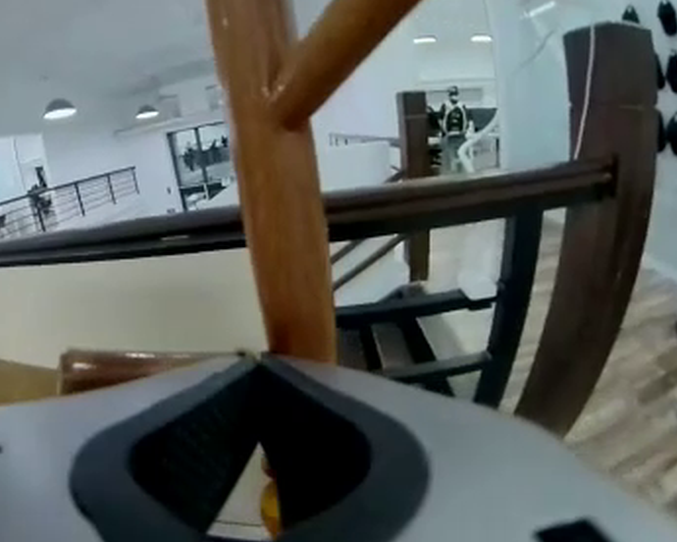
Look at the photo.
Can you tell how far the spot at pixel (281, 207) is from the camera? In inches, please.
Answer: about 4.2 inches
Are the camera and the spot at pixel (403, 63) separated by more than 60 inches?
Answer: yep
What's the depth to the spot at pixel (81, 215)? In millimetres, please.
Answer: about 4628 millimetres
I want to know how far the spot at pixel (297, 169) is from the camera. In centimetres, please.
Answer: about 10.2 centimetres
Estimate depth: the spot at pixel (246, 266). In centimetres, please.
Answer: about 41.3 centimetres
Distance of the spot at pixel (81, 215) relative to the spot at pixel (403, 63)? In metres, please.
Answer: about 6.479 metres
